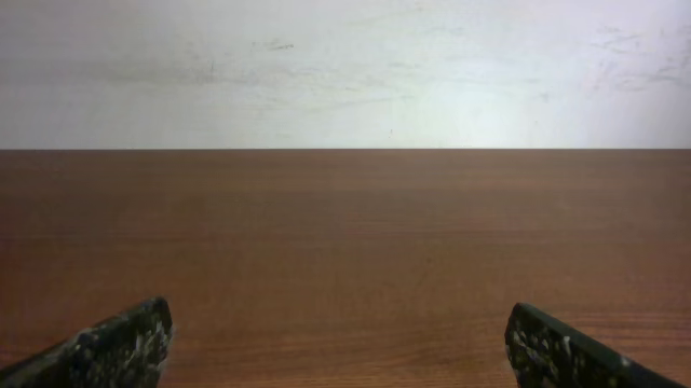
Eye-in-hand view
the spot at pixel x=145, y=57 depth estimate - 538 mm
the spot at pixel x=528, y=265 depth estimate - 374 mm
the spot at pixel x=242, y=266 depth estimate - 360 mm
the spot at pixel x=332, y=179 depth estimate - 532 mm
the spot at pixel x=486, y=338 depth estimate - 292 mm
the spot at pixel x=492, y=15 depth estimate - 541 mm
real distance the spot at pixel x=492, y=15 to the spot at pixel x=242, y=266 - 519 mm
